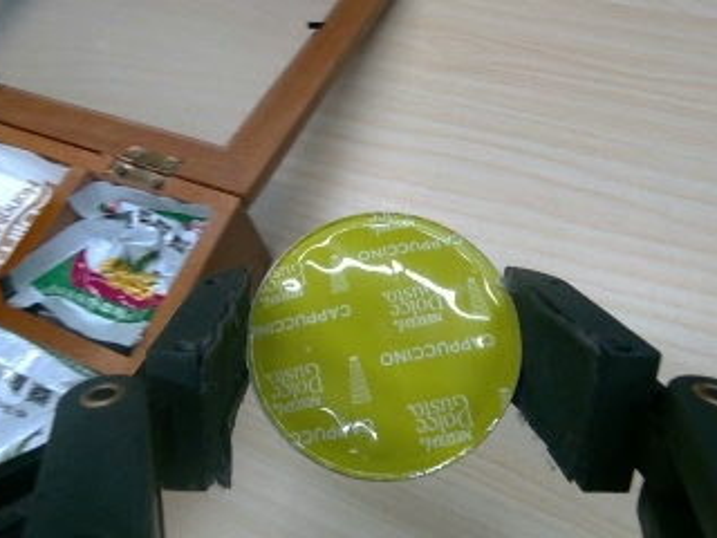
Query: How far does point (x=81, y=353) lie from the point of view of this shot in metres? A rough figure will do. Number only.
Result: 0.15
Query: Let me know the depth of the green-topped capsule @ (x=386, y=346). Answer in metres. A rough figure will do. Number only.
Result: 0.09
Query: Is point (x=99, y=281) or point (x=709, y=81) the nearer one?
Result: point (x=99, y=281)
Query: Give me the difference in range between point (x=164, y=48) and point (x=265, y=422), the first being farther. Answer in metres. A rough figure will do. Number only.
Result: 0.09
